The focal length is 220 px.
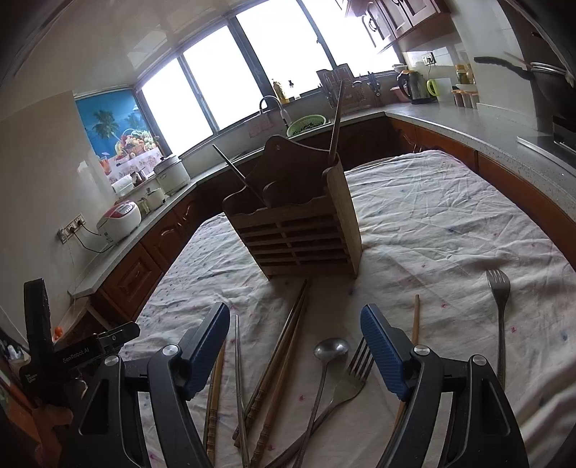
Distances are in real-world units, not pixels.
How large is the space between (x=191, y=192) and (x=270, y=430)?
64.48 inches

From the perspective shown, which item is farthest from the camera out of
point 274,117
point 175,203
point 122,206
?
point 274,117

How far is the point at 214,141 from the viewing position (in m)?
1.886

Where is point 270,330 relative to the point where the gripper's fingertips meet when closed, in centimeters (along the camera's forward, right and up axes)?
(12.8, -2.8, -6.5)

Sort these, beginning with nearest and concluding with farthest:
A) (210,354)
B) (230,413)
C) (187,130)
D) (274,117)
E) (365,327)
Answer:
(210,354) → (365,327) → (230,413) → (274,117) → (187,130)

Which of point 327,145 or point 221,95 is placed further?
point 221,95

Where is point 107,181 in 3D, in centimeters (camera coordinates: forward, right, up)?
(125.7, -149.1, 52.5)

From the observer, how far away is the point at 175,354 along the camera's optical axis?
2.78 inches

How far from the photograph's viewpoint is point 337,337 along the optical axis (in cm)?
21.6

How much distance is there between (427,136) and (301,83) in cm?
148.4

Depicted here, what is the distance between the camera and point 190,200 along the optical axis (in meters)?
1.470

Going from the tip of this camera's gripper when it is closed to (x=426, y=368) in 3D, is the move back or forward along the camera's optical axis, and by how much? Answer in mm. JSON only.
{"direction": "back", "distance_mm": 68}

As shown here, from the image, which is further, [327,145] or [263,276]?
[327,145]

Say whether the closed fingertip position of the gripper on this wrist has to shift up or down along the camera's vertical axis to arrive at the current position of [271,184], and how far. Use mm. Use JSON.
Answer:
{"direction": "up", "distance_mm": 107}

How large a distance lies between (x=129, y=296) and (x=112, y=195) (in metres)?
1.002

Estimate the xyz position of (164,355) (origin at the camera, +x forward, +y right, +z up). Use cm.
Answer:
(6.9, -5.1, -4.2)

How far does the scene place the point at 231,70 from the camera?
1586mm

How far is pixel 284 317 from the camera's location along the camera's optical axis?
265 mm

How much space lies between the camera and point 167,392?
0.052 meters

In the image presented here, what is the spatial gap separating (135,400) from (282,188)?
0.243 meters

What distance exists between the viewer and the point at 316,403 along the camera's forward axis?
16.3cm

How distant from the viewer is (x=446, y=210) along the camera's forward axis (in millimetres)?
289

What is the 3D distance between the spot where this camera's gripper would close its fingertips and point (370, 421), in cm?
12.3

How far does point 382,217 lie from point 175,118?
8.303 feet

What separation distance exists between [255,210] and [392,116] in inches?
43.39

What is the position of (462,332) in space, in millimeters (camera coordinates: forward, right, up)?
(152, 160, -80)
